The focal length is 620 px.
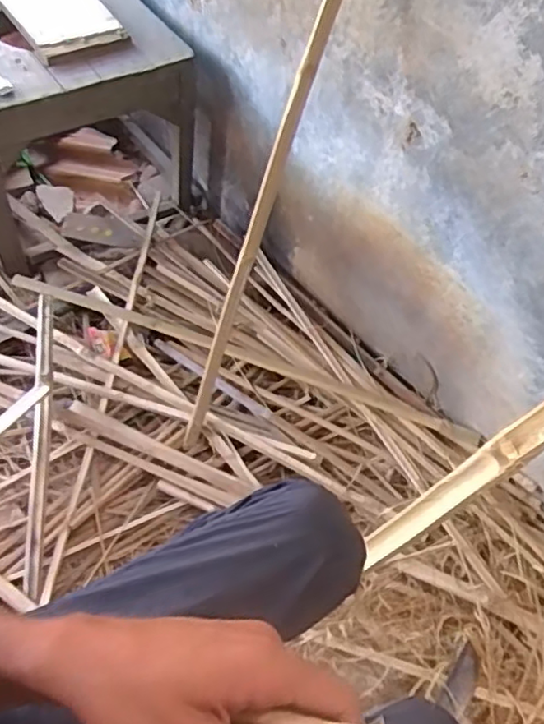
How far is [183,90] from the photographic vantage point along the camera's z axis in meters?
1.044

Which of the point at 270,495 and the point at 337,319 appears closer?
the point at 270,495

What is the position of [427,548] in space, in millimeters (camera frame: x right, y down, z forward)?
(235, 278, 955)

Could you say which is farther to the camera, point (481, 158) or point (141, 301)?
point (141, 301)

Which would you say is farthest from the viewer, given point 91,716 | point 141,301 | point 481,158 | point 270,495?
point 141,301

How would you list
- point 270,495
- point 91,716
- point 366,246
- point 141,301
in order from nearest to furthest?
point 91,716 < point 270,495 < point 366,246 < point 141,301

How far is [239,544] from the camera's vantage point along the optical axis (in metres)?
0.573

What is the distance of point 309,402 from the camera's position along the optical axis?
1.125 m

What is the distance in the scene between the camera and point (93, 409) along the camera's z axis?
1.056 m

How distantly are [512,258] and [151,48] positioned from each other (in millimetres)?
682

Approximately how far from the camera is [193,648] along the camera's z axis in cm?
31.1

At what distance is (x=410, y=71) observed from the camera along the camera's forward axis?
77.0 centimetres

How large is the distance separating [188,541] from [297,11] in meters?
0.736

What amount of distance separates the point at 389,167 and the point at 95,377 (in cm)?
61.0

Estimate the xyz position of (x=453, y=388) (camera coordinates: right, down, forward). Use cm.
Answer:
(30.8, 4.1, 104.9)

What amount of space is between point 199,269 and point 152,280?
9.4cm

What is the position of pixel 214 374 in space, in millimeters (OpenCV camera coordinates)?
(-98, 18, 1057)

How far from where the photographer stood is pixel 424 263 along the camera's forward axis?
36.82 inches

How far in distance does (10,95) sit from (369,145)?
54.9cm

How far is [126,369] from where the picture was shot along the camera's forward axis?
109.0 centimetres

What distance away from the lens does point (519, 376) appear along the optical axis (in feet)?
2.974

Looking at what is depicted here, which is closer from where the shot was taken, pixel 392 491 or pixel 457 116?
pixel 457 116

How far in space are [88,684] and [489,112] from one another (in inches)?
27.52
